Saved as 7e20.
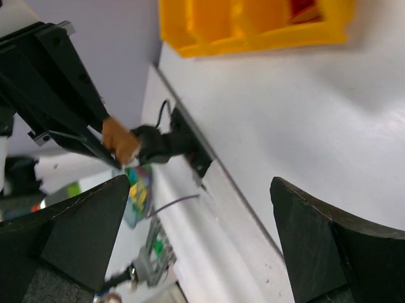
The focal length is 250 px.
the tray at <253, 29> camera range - 32 centimeters.
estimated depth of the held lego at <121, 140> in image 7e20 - 22 centimeters.
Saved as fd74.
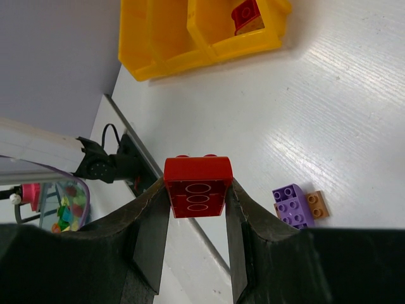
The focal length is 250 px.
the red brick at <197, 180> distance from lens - 12 centimeters.
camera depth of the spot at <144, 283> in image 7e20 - 109 centimeters.
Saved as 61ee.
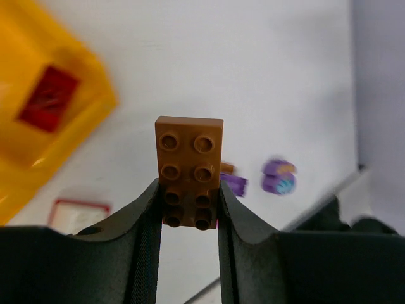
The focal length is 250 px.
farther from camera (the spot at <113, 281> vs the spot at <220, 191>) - The spot at <220, 191>.
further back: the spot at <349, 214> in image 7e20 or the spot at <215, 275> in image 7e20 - The spot at <215, 275> in image 7e20.
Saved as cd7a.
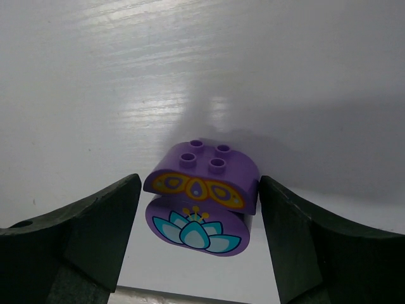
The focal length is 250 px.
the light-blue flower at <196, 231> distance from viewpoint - 13 centimeters.
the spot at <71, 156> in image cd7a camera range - 19 centimeters.
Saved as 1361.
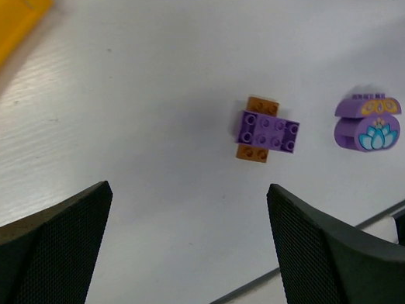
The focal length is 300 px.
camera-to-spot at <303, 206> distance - 11 centimeters.
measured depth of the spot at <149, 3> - 27 centimeters.
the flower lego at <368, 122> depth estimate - 32 centimeters.
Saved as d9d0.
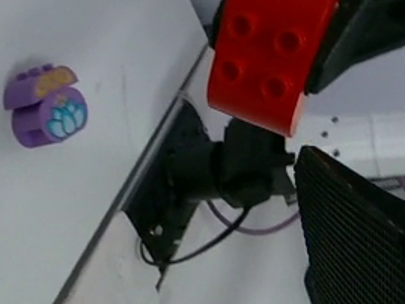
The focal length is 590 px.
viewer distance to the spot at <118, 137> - 59 centimeters.
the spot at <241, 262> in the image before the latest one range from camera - 34 centimeters.
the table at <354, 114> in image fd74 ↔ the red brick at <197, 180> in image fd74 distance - 24 centimeters.
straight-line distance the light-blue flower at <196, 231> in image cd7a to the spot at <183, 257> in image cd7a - 9 centimeters.
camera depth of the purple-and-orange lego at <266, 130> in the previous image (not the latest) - 29 centimeters.
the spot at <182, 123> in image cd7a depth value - 15 centimeters.
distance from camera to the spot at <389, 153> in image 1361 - 37 centimeters.
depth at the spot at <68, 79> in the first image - 20 centimeters.
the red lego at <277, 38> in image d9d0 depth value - 18 centimeters.
